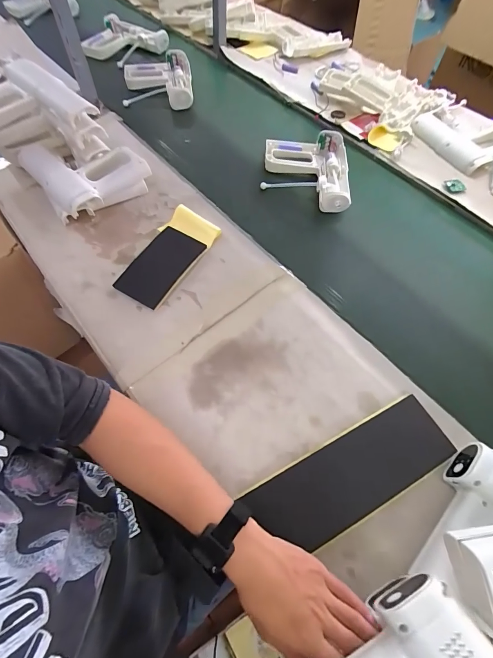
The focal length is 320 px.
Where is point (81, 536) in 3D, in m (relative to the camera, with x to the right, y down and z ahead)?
(-0.168, 0.212, 0.328)

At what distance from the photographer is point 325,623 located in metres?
0.317

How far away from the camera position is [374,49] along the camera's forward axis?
1386 millimetres

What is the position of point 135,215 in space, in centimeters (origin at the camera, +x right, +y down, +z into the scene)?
(-22.6, -23.0, 64.4)

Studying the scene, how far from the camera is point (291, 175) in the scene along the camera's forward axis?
0.723 metres

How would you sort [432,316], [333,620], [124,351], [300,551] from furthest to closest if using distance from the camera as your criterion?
1. [432,316]
2. [124,351]
3. [300,551]
4. [333,620]

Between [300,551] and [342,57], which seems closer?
[300,551]

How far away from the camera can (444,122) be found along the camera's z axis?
808 mm

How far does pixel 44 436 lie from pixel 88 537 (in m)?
0.115

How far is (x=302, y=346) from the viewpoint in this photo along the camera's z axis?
0.512 meters

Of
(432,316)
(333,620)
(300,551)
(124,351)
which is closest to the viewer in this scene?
(333,620)

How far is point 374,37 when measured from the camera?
1.351 metres

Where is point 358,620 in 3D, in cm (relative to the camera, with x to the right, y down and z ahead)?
(11.2, 29.3, 32.8)

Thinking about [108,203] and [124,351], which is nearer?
[124,351]

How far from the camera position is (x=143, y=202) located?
26.00 inches

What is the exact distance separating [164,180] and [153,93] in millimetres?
374

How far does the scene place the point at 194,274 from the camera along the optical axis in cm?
57.3

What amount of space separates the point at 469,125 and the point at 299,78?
0.483 meters

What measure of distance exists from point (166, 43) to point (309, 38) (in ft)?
1.438

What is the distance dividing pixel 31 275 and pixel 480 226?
0.905 m

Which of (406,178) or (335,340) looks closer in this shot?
(335,340)

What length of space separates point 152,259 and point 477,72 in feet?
4.863

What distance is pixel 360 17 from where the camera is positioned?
129.0 centimetres
